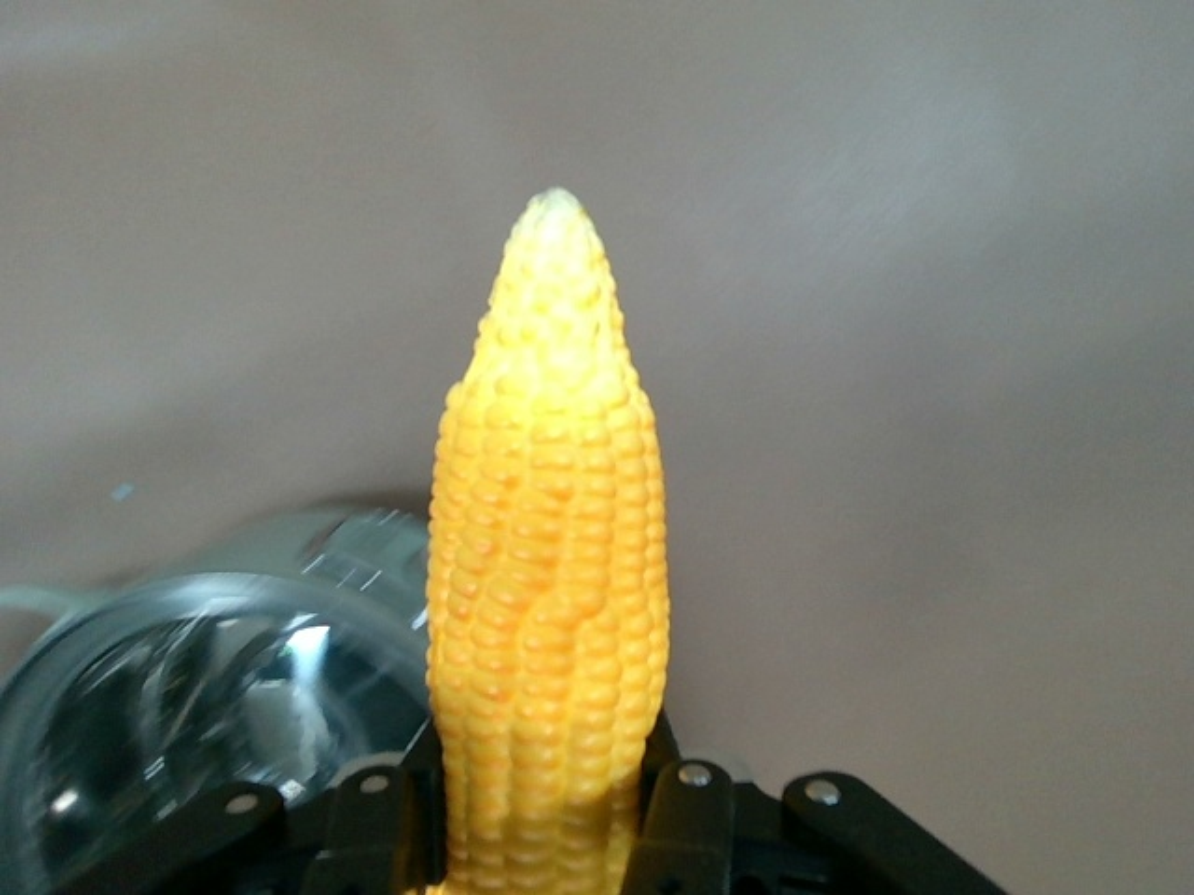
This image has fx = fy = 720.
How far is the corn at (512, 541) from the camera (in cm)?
12.1
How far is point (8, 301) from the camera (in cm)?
40.1
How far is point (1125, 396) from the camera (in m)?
0.386
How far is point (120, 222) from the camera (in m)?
0.393
